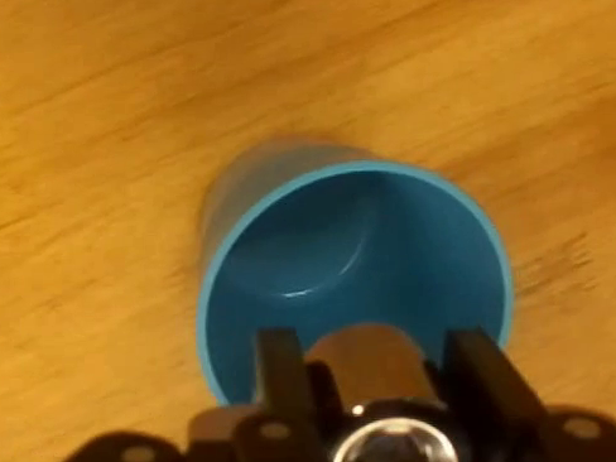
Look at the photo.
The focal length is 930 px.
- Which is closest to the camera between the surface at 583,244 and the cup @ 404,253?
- That would be the cup @ 404,253.
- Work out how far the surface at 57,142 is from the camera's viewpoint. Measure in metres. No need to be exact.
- It's roughly 0.28 m from the lens.
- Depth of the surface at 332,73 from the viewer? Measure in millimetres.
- It's 287 mm away.
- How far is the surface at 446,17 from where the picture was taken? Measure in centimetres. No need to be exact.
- It's 29 cm away.
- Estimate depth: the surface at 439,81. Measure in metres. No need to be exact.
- Around 0.30 m.
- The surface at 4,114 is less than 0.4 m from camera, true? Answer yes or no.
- Yes
